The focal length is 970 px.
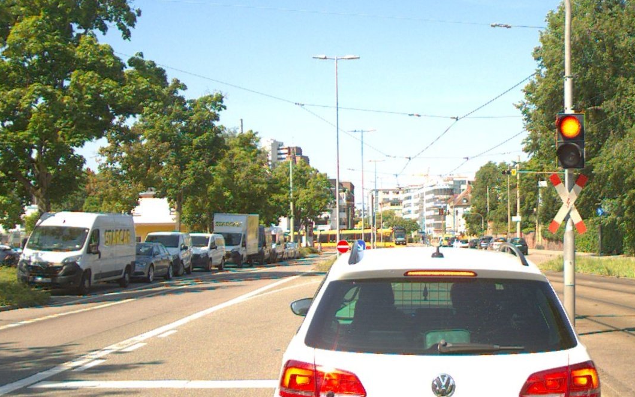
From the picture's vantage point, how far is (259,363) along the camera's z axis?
1187cm

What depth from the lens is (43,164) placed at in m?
35.3

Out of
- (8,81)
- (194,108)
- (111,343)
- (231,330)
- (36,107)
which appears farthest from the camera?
(194,108)

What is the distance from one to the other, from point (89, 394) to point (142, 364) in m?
2.30

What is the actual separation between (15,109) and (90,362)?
81.8 feet

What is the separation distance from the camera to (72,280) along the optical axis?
30454 millimetres

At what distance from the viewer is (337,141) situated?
49.2 m

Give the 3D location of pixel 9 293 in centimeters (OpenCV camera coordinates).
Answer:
(-806, 240, 2644)

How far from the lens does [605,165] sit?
170ft

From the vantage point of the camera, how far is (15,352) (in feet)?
44.7

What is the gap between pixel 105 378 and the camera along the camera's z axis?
10870mm

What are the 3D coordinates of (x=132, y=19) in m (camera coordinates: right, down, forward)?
(-6.56, -6.10, 35.89)

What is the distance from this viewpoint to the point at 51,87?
3152cm

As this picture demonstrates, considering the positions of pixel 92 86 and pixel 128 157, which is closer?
pixel 92 86

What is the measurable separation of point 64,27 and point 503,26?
19971mm

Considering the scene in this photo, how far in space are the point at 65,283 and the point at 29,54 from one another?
7.44m

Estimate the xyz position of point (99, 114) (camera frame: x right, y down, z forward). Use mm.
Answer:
(-7797, -2855, 36018)

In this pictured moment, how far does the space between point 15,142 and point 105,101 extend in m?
3.68

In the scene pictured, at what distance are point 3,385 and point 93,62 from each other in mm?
23830

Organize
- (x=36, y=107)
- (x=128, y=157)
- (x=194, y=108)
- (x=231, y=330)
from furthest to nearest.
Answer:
(x=194, y=108) > (x=128, y=157) > (x=36, y=107) > (x=231, y=330)

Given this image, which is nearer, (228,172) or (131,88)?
(131,88)

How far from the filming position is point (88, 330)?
1700 centimetres

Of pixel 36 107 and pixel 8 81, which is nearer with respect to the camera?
pixel 36 107
